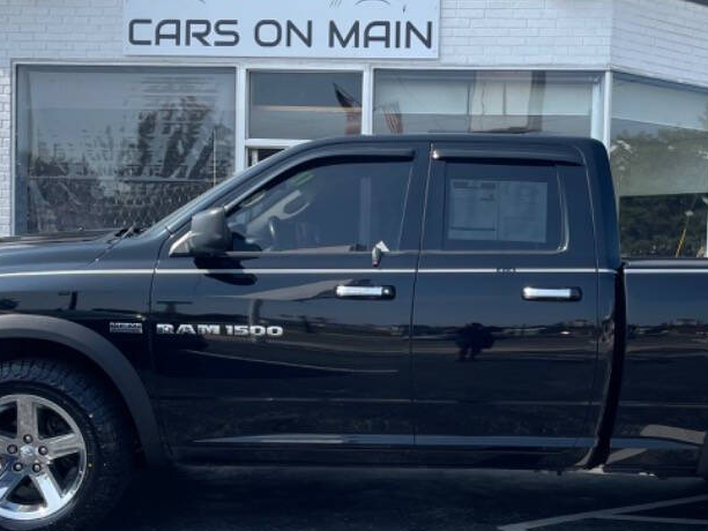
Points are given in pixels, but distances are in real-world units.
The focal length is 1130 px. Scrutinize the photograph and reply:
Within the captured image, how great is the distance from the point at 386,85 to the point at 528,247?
4778 millimetres

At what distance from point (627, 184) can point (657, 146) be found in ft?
1.63

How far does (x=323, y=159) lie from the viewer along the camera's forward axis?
5524 millimetres

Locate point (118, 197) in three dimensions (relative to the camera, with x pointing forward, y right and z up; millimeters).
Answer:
(10200, -2044, 583)

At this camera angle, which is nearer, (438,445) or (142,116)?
(438,445)

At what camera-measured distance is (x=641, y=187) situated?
981cm

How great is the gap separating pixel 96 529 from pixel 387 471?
214 cm

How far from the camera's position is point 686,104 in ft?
33.0

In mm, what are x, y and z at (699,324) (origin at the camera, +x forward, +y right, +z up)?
(5060, 1589, -271)

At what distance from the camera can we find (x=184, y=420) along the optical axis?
17.5 feet

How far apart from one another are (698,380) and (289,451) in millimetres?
1934

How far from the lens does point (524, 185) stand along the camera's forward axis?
5415 mm

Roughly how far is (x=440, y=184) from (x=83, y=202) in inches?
219

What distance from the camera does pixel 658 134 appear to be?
987cm

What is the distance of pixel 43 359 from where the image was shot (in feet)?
18.0

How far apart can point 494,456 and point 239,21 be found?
578cm

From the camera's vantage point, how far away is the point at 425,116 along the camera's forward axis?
9802 mm

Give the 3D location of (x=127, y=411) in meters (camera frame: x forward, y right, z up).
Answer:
(5.45, -1.06, -0.69)

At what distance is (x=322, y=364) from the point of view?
5247 millimetres

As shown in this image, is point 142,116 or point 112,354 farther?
point 142,116

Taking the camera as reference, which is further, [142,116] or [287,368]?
[142,116]
